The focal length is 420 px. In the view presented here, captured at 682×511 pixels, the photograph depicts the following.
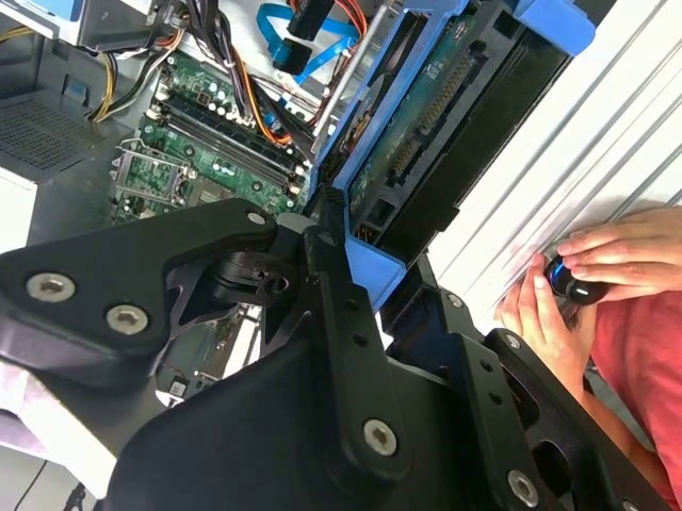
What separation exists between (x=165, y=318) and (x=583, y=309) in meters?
0.513

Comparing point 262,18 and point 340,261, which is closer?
point 340,261

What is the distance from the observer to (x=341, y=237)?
119 mm

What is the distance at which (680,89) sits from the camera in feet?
1.290

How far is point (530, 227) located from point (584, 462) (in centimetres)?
42.3

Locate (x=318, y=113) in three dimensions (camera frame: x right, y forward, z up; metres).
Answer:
(-0.017, 0.349, 0.116)

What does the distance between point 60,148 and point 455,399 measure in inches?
14.85

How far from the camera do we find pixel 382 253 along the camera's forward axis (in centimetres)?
12.0

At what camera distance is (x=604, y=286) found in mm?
442

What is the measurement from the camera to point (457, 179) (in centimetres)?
11.8

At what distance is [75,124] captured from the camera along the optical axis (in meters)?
0.382

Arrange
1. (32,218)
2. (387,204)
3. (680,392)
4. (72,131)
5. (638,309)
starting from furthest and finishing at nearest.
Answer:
(638,309) → (680,392) → (72,131) → (32,218) → (387,204)

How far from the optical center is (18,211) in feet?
1.009

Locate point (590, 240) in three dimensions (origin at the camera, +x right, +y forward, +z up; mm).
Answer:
(261, 435, 14)

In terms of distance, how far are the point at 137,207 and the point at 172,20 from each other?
19.9 cm

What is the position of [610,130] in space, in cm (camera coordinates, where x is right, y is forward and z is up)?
(26.8, 41.4, 12.2)

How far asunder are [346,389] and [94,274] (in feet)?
0.151

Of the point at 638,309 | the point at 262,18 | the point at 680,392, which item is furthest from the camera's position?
the point at 638,309

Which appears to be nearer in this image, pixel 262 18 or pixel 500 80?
pixel 500 80

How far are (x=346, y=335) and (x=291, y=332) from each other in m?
0.023

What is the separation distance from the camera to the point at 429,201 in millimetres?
122

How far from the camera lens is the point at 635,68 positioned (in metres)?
0.386

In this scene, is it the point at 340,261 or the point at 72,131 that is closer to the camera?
the point at 340,261
